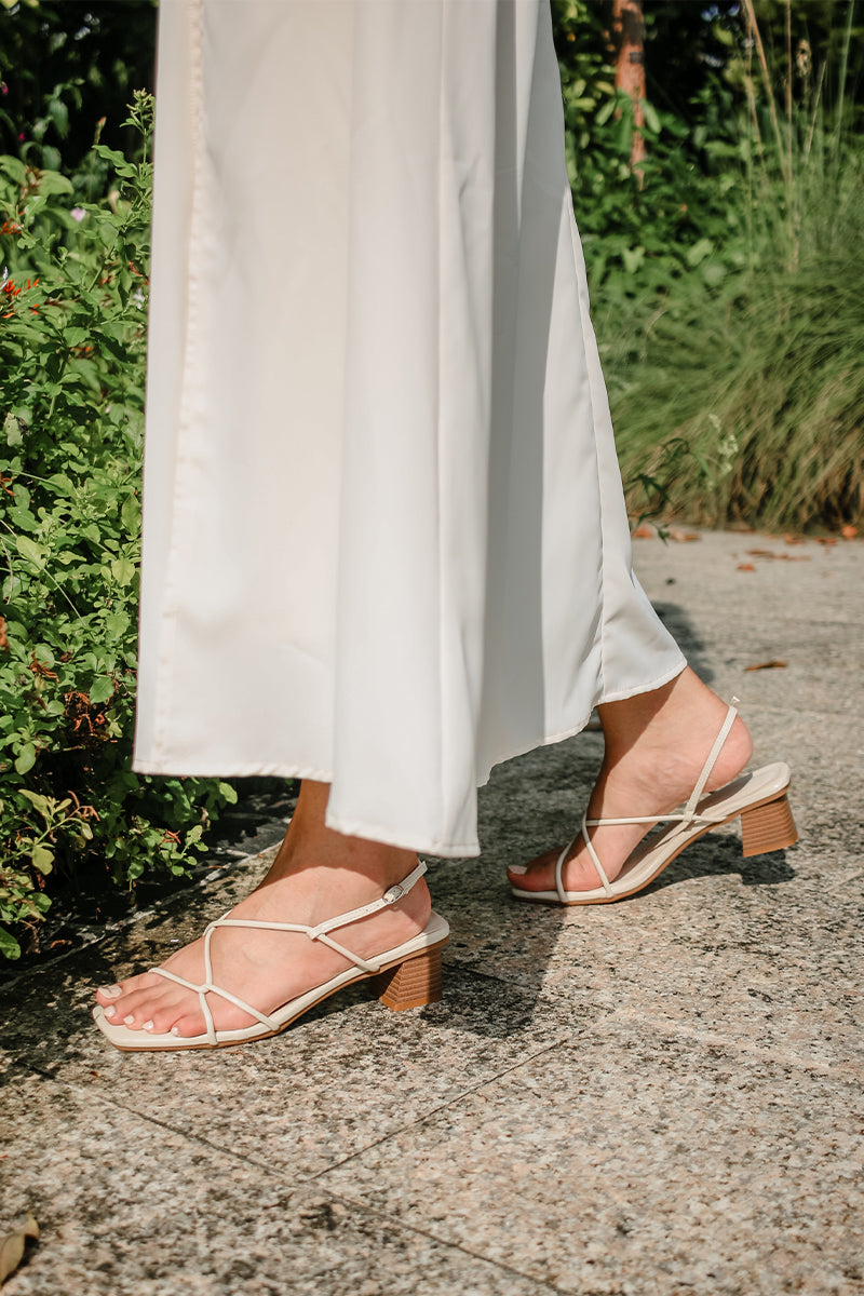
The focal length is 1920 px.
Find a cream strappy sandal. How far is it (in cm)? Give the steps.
Position in the image: (387, 972)
Edge pixels: (104, 1035), (448, 935)
Span in the image = √((448 - 104)² + (1035 - 935)²) = 358 px
True span ≈ 23.5 cm
Depth = focal length · true span / span in the image = 1920 · 23.5 / 358 = 126.0 cm
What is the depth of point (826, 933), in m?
1.39
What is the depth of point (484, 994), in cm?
129.8
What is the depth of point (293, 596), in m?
1.17
